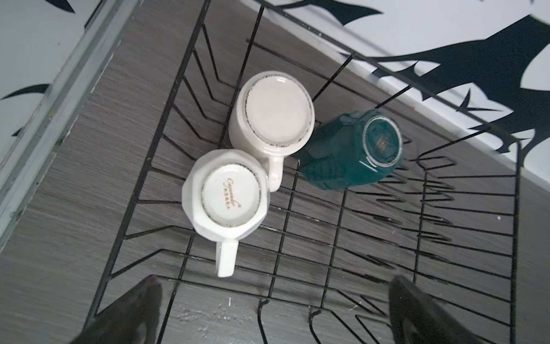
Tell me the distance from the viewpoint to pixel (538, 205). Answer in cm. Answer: Pixel (538, 205) is at a depth of 53.7 cm.
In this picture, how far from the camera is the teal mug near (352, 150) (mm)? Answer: The teal mug near (352, 150) appears at a camera distance of 228 mm.
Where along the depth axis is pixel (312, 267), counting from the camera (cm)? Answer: Relative to the camera, pixel (312, 267) sits at a depth of 33.4 cm.
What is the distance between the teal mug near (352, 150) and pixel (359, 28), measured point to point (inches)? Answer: Going straight from the teal mug near (352, 150) to pixel (359, 28) covers 9.6 in.
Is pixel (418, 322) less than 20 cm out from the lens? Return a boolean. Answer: True
